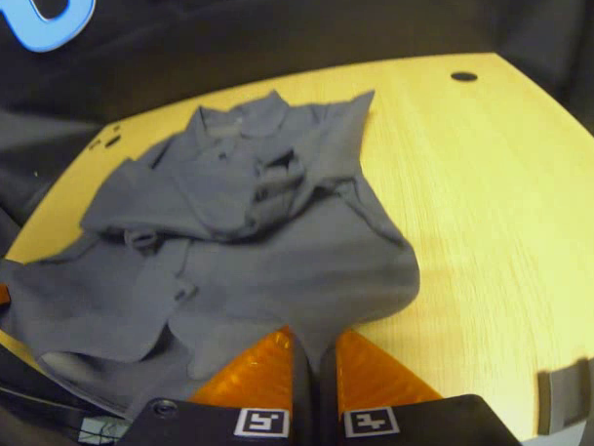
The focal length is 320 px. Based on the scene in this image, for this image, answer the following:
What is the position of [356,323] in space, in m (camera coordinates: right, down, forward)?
(0.049, 0.097, 0.250)

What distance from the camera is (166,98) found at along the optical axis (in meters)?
0.711

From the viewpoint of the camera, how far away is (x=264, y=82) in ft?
2.210

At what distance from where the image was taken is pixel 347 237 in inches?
12.36

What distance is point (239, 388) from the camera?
0.309 feet

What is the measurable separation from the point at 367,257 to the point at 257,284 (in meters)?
0.109

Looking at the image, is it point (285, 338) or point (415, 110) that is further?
point (415, 110)

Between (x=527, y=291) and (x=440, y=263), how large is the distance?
0.091 metres

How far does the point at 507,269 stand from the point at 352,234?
6.32 inches

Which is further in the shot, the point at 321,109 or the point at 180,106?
the point at 180,106

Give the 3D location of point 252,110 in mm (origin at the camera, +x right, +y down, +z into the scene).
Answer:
(-90, -249, 578)

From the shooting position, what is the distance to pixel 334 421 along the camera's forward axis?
0.253ft

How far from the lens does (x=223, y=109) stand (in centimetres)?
62.5

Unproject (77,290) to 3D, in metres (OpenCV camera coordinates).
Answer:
(-0.298, 0.113, 0.343)

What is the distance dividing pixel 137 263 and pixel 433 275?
340mm

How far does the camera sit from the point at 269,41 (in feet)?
1.832

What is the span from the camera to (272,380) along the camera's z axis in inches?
3.96

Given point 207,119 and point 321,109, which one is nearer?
point 321,109

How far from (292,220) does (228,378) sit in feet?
0.832

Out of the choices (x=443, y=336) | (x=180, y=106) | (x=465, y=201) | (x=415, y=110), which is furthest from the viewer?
(x=180, y=106)

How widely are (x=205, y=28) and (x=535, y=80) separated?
2.588ft

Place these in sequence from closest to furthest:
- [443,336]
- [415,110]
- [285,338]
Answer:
[285,338]
[443,336]
[415,110]

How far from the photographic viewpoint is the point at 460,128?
398 mm
